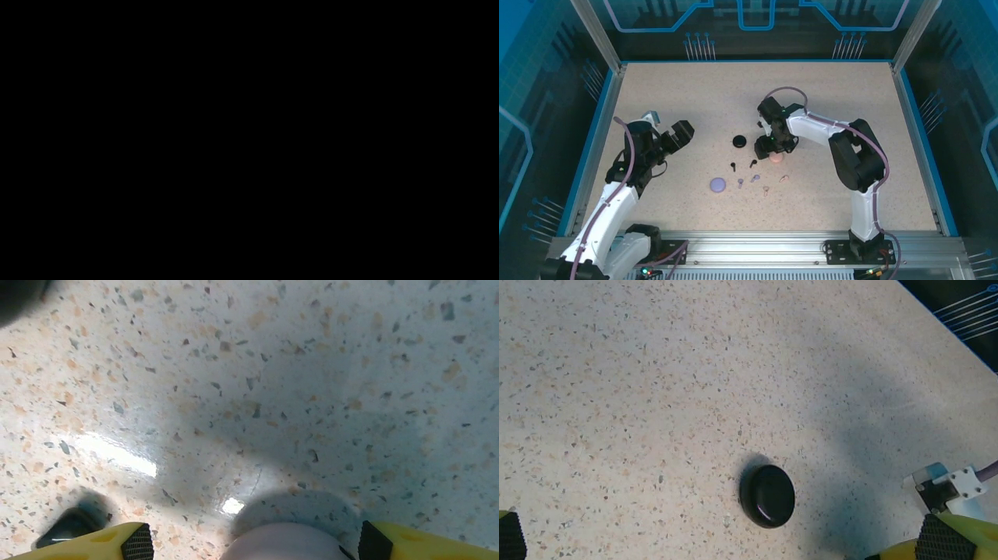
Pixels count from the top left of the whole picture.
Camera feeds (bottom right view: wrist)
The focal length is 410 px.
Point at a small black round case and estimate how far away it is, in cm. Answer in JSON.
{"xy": [765, 495], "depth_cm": 31.1}
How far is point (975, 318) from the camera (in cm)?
71.7
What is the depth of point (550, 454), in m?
0.240
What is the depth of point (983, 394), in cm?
73.6
